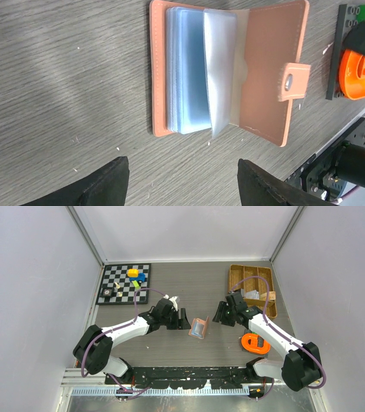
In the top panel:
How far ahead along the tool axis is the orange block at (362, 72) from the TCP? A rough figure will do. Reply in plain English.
Looks like 0.21 m.
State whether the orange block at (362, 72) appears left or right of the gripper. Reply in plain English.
I'm going with right.
